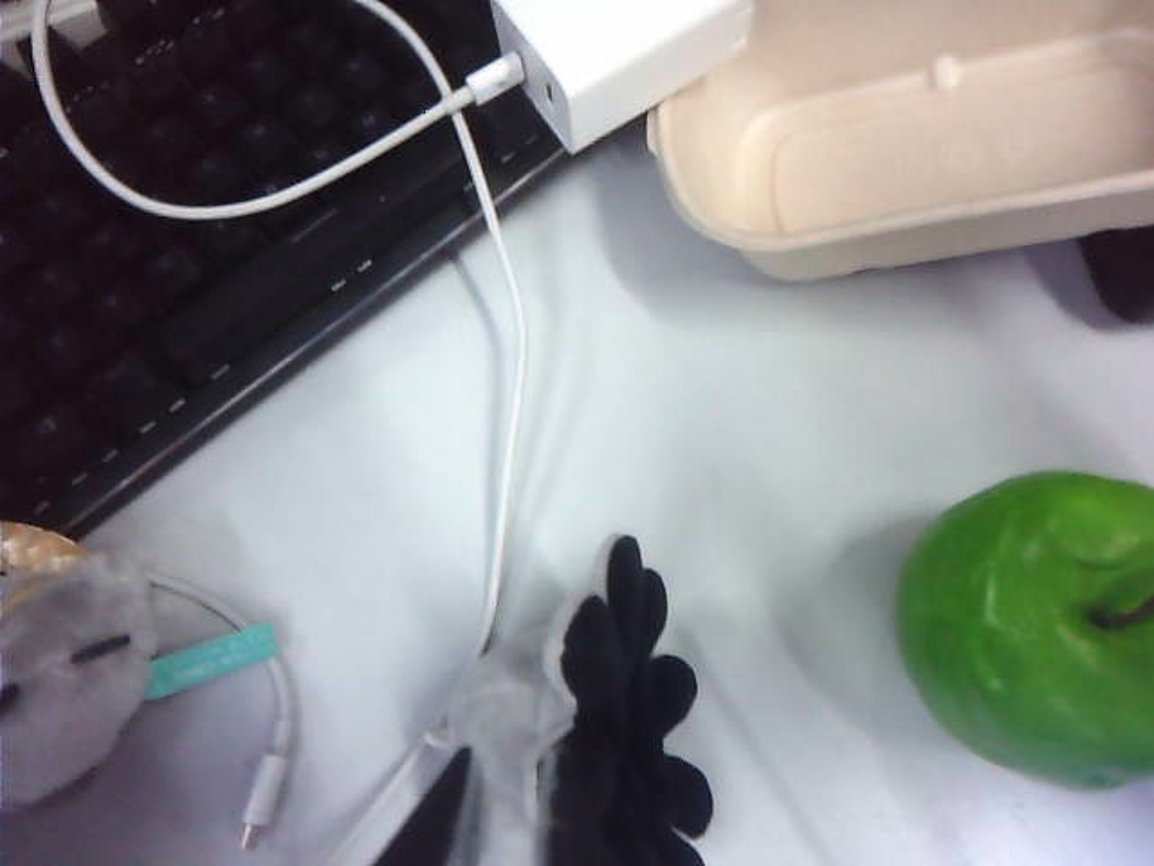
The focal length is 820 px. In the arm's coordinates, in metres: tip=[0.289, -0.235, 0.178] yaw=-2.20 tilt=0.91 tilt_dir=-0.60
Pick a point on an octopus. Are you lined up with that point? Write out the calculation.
Octopus: pixel (622, 740)
Where the gripper would land, going straight down: (571, 775)
Offset right in the picture ≈ 0.014 m
Offset up in the picture ≈ 0.008 m
Picture right, in the arm's axes = (cos(yaw), sin(yaw)) = (cos(-2.20), sin(-2.20)) = (-0.589, -0.808)
Picture up, in the arm's axes = (-sin(yaw), cos(yaw)) = (0.808, -0.589)
Move = offset right * picture right + offset up * picture up = 0.014 * (-0.589, -0.808) + 0.008 * (0.808, -0.589) = (-0.002, -0.016) m
Goal = tip + move = (0.289, -0.235) + (-0.002, -0.016) = (0.287, -0.251) m
Distance to move = sqrt((-0.002)^2 + (-0.016)^2) = 0.016 m
Lined up (within 0.02 m)? 0.016 < 0.02, so yes
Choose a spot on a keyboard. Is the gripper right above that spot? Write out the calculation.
Keyboard: pixel (181, 289)
Where the gripper would land, going straight down: (571, 775)
Offset right in the picture ≈ -0.118 m
Offset up in the picture ≈ 0.129 m
Picture right, in the arm's axes = (cos(yaw), sin(yaw)) = (cos(-2.20), sin(-2.20)) = (-0.589, -0.808)
Picture up, in the arm's axes = (-sin(yaw), cos(yaw)) = (0.808, -0.589)
Move = offset right * picture right + offset up * picture up = -0.118 * (-0.589, -0.808) + 0.129 * (0.808, -0.589) = (0.174, 0.019) m
Goal = tip + move = (0.289, -0.235) + (0.174, 0.019) = (0.463, -0.216) m
Distance to move = sqrt(0.174^2 + 0.019^2) = 0.175 m
Lined up (within 0.02 m)? 0.175 >= 0.02, so no
